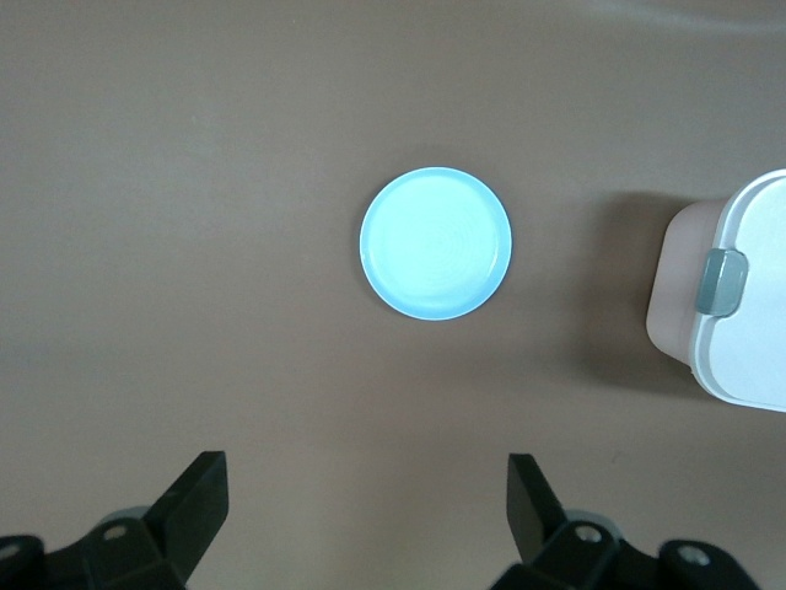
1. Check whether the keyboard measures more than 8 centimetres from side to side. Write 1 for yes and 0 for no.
Not in this picture
